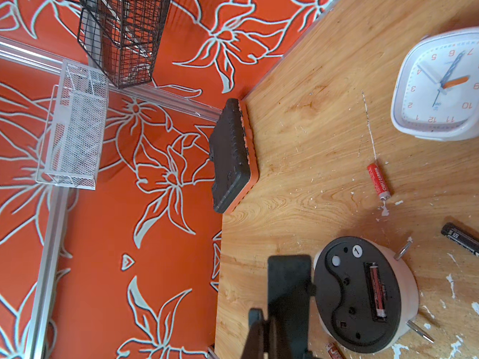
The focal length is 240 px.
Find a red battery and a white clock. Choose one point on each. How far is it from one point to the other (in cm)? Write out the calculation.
Red battery: pixel (374, 171), depth ≈ 32.0 cm
White clock: pixel (456, 75), depth ≈ 23.0 cm
Difference in the image plane ≈ 8.5 cm
Depth difference = 32.0 - 23.0 = 9.0 cm
Total distance = √(difference in the image plane² + depth difference²) = √(8.5² + 9.0²) = 12.4 cm
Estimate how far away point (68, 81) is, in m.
0.634
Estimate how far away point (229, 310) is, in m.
0.657
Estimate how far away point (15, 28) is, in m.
0.559
